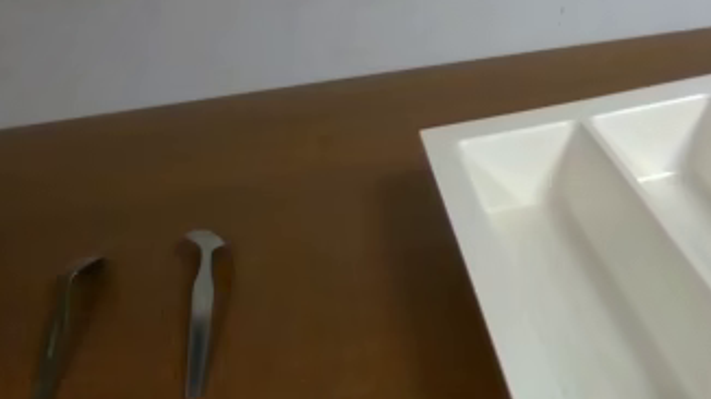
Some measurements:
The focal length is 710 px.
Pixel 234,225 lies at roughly 454 millimeters from the camera.
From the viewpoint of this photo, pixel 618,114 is 388 millimeters away.
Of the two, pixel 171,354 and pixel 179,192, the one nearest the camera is pixel 171,354.
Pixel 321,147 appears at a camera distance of 521 millimeters.
